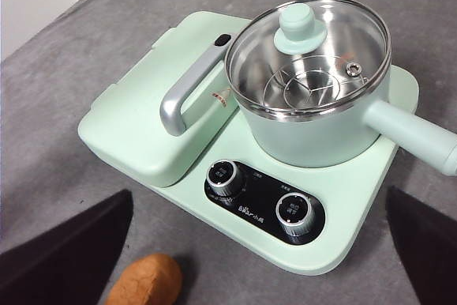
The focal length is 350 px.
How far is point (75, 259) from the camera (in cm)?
9.1
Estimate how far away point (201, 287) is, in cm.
37.0
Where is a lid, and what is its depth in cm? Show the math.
Position in the image: (311, 55)
Endpoints: (229, 81), (388, 34)
Apparent span = √((388 − 229)² + (81 − 34)²) = 166 px
Real span ≈ 15.1 cm
Depth = focal length × real span ÷ apparent span = 350 × 15.1 ÷ 166 = 31.8 cm
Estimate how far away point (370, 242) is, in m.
0.35
